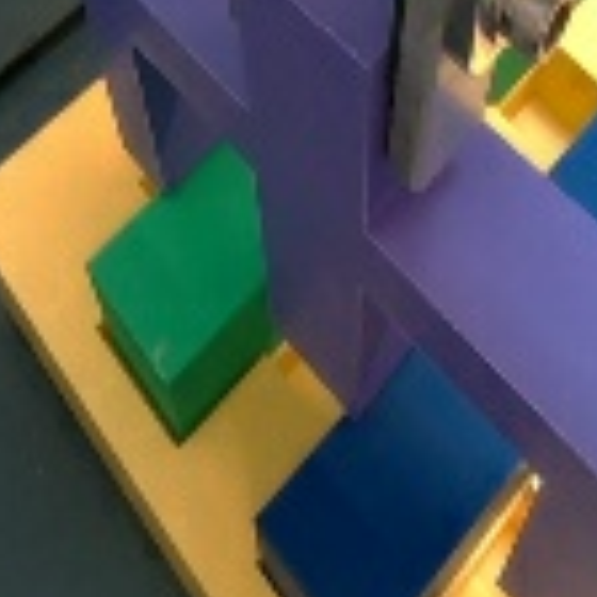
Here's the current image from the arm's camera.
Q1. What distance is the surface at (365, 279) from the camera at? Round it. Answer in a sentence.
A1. The surface at (365, 279) sits about 6 inches away.

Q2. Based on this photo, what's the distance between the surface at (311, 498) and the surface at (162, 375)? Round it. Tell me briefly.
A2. Just about 2 inches.

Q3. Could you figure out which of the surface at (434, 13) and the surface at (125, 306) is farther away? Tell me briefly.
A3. Farther: the surface at (125, 306)

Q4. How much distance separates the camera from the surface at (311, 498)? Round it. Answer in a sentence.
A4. The camera is 8 inches from the surface at (311, 498).

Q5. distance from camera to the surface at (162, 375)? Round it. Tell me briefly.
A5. Roughly 9 inches.

